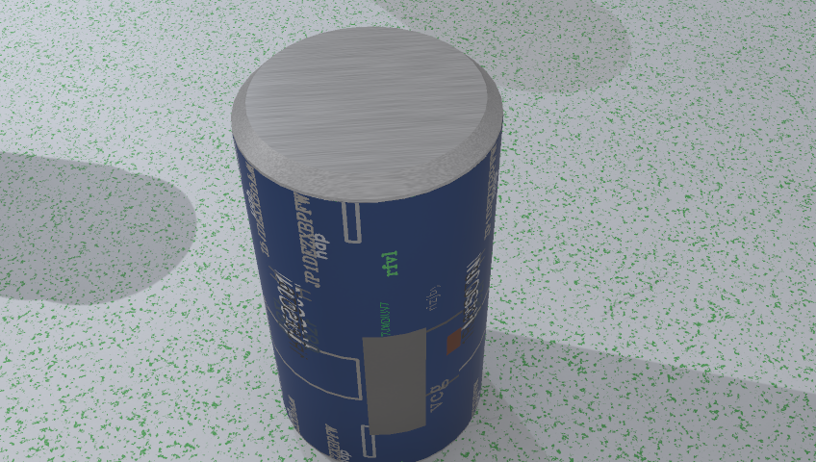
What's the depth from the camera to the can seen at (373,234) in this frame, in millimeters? I'd estimate 204 mm.
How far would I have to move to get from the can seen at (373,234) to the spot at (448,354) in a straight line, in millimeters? Around 58 mm, point to point.
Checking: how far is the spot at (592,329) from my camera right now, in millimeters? Roughly 320 mm from the viewpoint.
